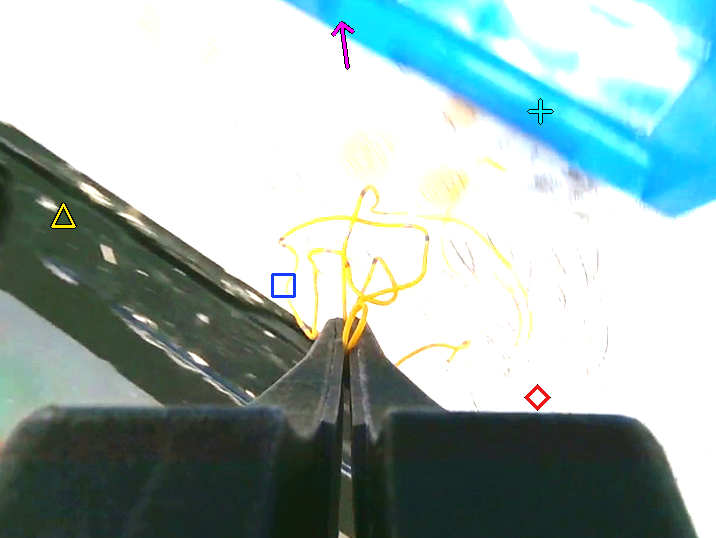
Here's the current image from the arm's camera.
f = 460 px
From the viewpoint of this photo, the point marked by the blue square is 0.284m away.
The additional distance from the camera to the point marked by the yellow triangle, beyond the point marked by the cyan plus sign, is 0.181m.
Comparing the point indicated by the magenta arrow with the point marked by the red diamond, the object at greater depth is the point marked by the red diamond.
